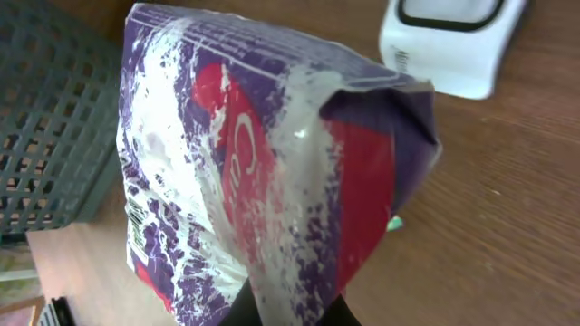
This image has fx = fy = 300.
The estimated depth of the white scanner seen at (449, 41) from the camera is 20.6 cm.
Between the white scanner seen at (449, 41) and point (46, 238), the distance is 88.3 cm.
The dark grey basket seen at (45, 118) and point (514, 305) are 58.1 cm apart.
